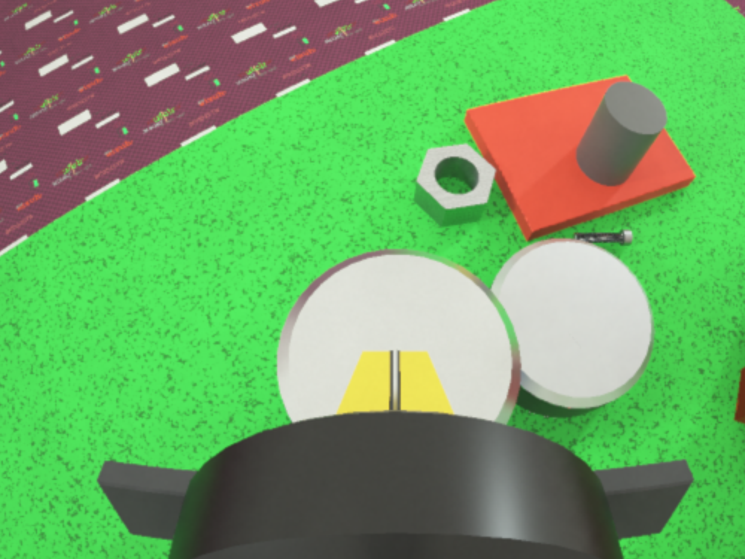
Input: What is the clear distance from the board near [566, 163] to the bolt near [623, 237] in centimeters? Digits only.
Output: 0.6
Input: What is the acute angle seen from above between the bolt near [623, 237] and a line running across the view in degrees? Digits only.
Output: 1
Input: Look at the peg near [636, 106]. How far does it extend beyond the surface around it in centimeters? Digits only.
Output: 5.1
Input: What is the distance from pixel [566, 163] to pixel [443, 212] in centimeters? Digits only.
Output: 8.5
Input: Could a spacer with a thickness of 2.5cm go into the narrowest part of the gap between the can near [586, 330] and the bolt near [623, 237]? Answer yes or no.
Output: no
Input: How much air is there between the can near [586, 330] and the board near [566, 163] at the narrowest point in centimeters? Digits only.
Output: 1.4
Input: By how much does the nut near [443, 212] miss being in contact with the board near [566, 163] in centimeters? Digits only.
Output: 0.7
